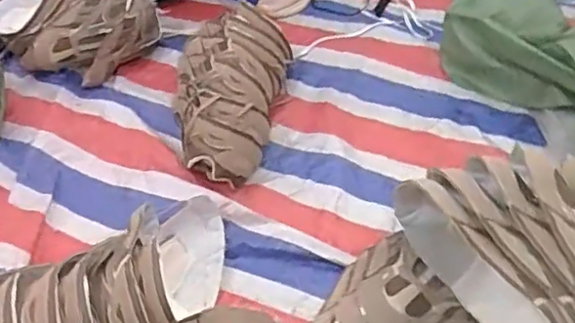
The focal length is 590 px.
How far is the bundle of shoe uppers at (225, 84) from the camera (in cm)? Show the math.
Endpoints: (254, 6), (200, 176)
True size ≈ 33.8 cm
Size in pixels = √((254 - 200)² + (176 - 6)²) = 178 px
Distance = focal length × true size / size in pixels = 590 × 33.8 / 178 = 112.0 cm
